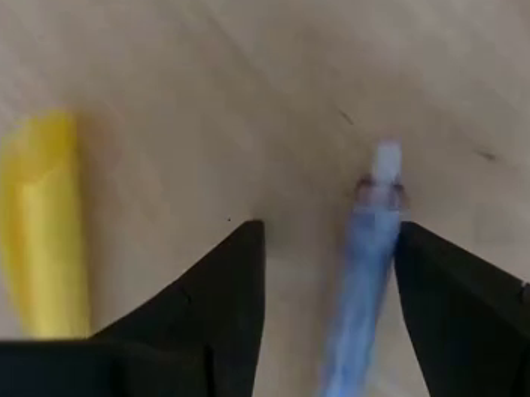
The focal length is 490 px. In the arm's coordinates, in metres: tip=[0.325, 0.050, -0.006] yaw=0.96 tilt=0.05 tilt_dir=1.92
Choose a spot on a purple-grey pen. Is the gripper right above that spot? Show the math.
Purple-grey pen: at (362, 278)
Where the gripper would land: (326, 232)
Offset right in the picture ≈ 0.009 m
Offset up in the picture ≈ -0.009 m
Picture right, in the arm's axes = (cos(yaw), sin(yaw)) = (cos(0.96), sin(0.96)) = (0.574, 0.819)
Picture up, in the arm's axes = (-sin(yaw), cos(yaw)) = (-0.819, 0.574)
Move = offset right × picture right + offset up × picture up = 0.009 × (0.574, 0.819) + (-0.009) × (-0.819, 0.574) = (0.013, 0.002) m
Goal = tip + move = (0.325, 0.050) + (0.013, 0.002) = (0.338, 0.052) m
Distance to move = √(0.013² + 0.002²) = 0.013 m
Lined up (within 0.02 m)? 0.013 < 0.02, so yes
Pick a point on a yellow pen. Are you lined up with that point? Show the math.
Yellow pen: at (41, 245)
Where the gripper would land: (326, 232)
Offset right in the picture ≈ -0.061 m
Offset up in the picture ≈ 0.001 m
Picture right, in the arm's axes = (cos(yaw), sin(yaw)) = (cos(0.96), sin(0.96)) = (0.574, 0.819)
Picture up, in the arm's axes = (-sin(yaw), cos(yaw)) = (-0.819, 0.574)
Move = offset right × picture right + offset up × picture up = -0.061 × (0.574, 0.819) + 0.001 × (-0.819, 0.574) = (-0.036, -0.049) m
Goal = tip + move = (0.325, 0.050) + (-0.036, -0.049) = (0.289, 0.001) m
Distance to move = √((-0.036)² + (-0.049)²) = 0.061 m
Lined up (within 0.02 m)? 0.061 ≥ 0.02, so no
